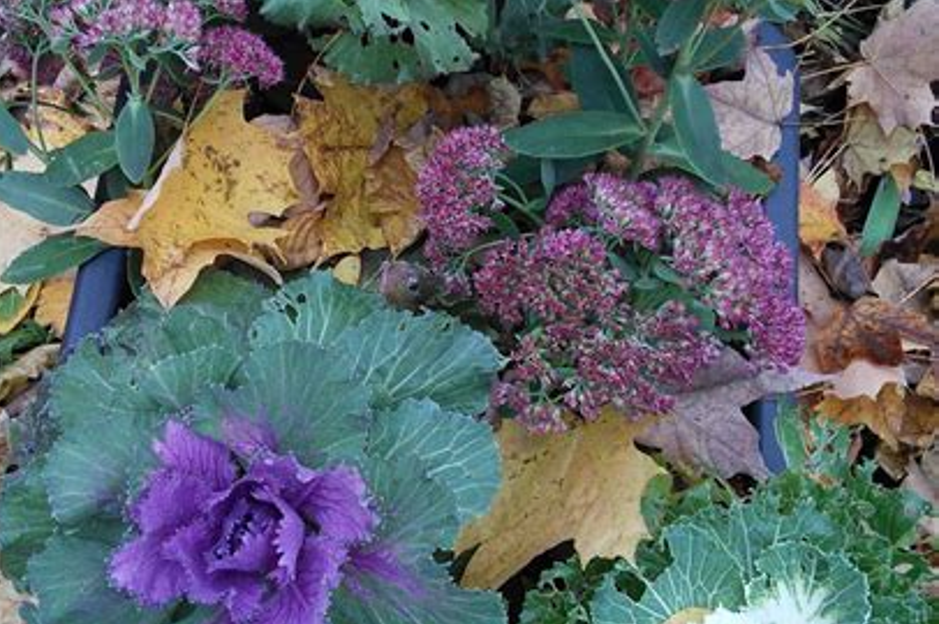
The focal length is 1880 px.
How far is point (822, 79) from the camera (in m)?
1.48
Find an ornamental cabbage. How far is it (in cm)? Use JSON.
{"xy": [257, 516], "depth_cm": 98.3}
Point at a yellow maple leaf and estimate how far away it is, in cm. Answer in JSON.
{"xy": [206, 202], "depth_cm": 130.3}
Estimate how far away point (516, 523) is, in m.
1.25
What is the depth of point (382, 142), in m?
1.40
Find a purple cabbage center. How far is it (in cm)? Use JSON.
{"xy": [244, 539], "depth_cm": 97.0}
